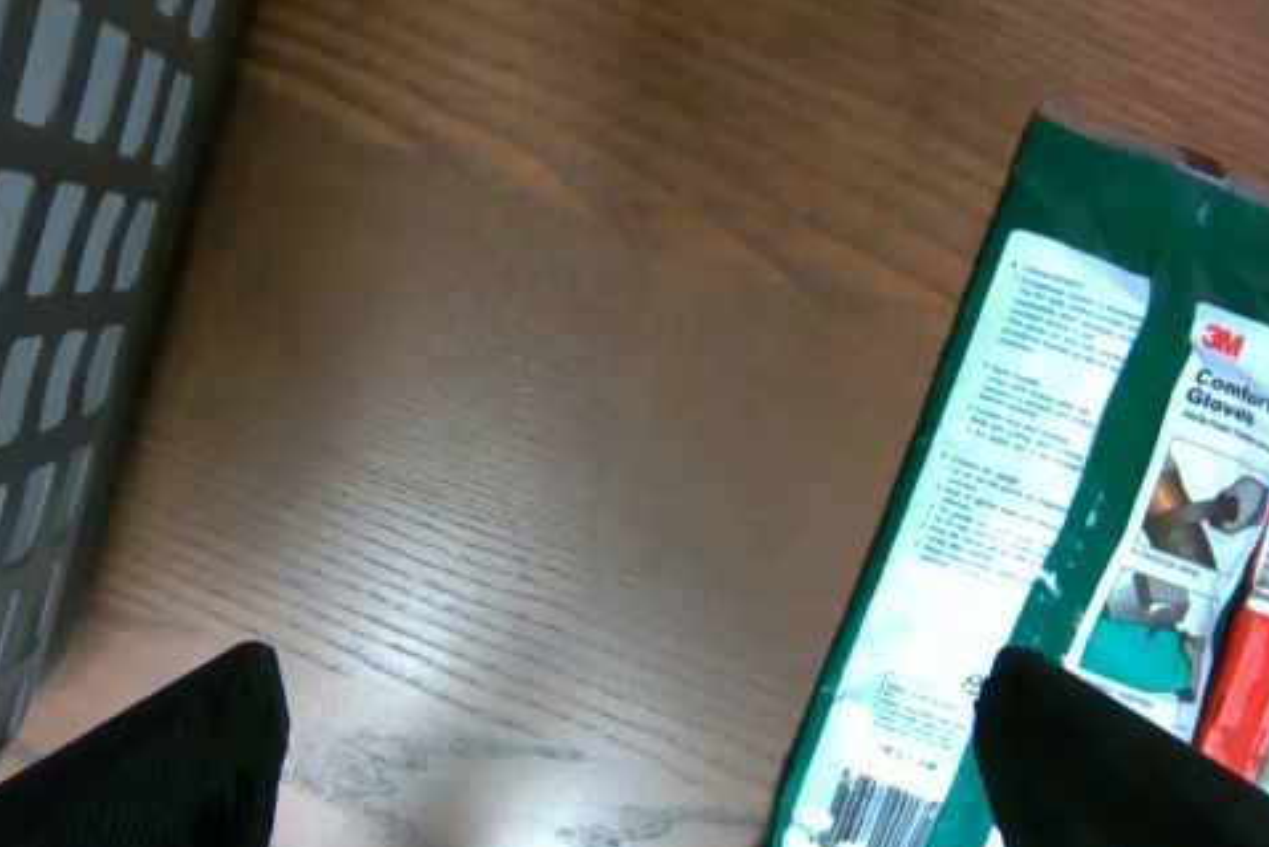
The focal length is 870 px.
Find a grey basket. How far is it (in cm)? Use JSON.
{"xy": [1, 41], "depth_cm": 15.2}
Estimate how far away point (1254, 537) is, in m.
0.299
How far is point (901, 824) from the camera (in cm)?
30.1
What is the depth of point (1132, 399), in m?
0.290
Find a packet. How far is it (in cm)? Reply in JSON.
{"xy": [1153, 335], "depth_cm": 29.0}
